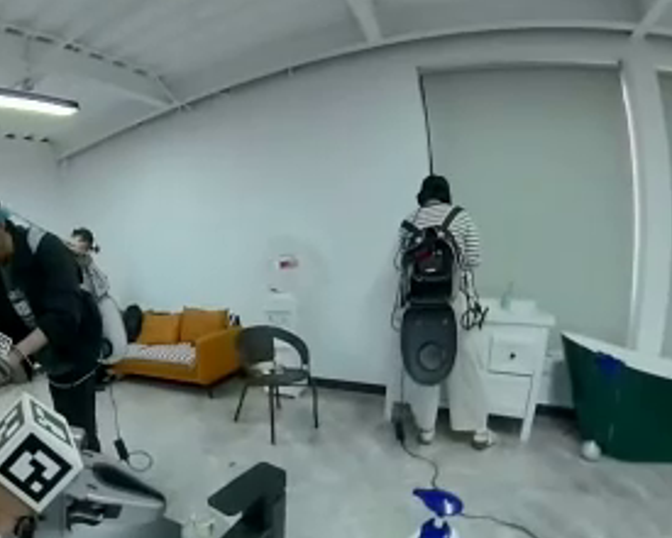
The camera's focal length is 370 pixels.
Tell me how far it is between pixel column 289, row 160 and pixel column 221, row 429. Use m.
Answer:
approximately 2.123 meters
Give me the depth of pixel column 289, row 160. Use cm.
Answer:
approximately 304.4 centimeters
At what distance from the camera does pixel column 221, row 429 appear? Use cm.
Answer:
approximately 220.8 centimeters
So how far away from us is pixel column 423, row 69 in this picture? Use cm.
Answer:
approximately 281.7 centimeters
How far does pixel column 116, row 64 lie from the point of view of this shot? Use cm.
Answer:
approximately 248.3 centimeters
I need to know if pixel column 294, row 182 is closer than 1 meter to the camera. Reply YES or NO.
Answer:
NO
